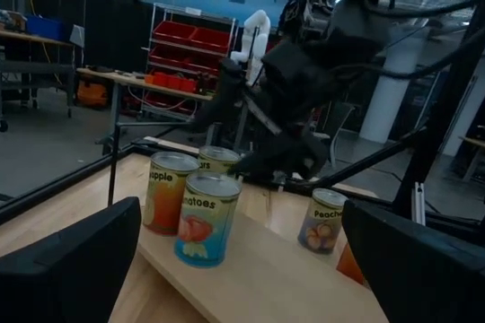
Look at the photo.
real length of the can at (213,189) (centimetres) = 11.5
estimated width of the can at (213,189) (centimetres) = 6.3
